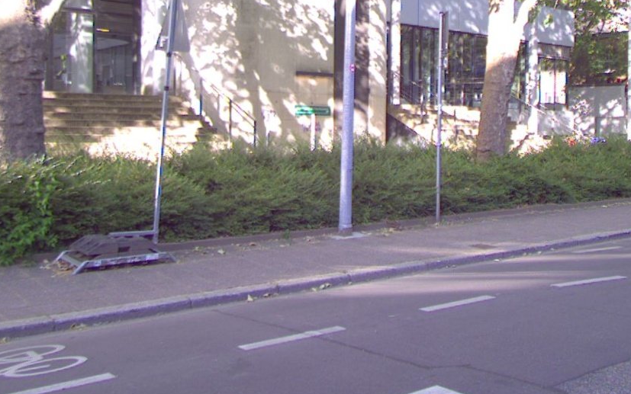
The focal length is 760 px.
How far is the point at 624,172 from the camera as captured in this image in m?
16.4

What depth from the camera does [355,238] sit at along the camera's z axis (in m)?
10.2

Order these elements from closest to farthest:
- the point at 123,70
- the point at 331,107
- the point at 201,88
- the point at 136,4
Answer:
the point at 201,88 → the point at 331,107 → the point at 136,4 → the point at 123,70

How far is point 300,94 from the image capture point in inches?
796

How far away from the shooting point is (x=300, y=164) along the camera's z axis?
40.9 feet

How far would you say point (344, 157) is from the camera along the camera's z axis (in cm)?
1054

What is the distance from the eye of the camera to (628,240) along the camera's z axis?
435 inches

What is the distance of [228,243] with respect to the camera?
375 inches

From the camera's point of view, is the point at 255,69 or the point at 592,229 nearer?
the point at 592,229

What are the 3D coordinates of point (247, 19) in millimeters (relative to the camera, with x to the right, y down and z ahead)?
(-1719, -4348, 18989)

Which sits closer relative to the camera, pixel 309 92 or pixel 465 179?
pixel 465 179

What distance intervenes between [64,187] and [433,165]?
6.66 metres

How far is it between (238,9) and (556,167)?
861 cm

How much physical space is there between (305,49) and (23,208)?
42.6 feet

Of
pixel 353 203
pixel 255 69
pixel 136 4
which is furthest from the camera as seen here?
pixel 136 4

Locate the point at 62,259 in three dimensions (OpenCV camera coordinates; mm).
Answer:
(-2660, 622, 8123)

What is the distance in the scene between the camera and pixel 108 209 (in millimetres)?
8746

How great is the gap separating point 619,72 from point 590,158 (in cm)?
3032

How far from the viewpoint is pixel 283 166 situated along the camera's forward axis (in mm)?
11106

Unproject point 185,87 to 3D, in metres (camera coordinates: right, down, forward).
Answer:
(-3.29, -2.70, 19.15)

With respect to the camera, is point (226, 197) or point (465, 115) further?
point (465, 115)

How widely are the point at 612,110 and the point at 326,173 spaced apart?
3791cm

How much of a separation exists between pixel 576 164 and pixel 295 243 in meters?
8.19
